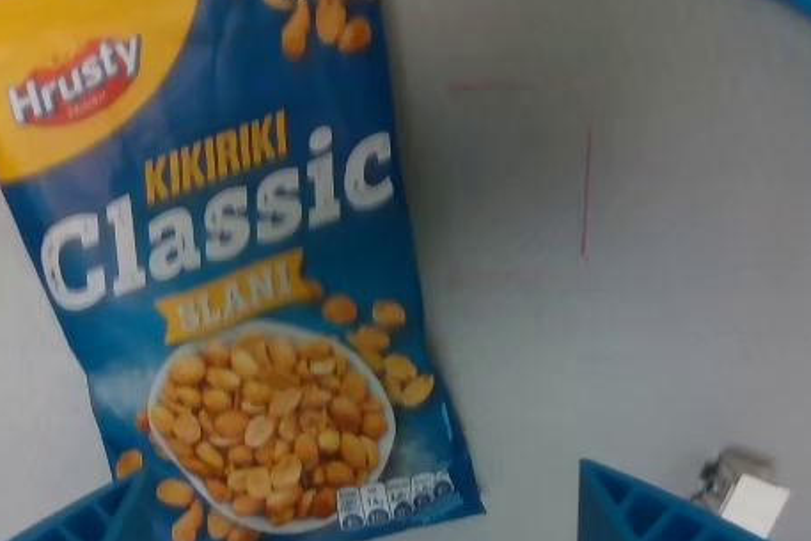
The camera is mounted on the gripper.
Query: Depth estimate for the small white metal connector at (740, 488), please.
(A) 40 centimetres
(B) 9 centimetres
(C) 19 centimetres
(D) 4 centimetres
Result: A
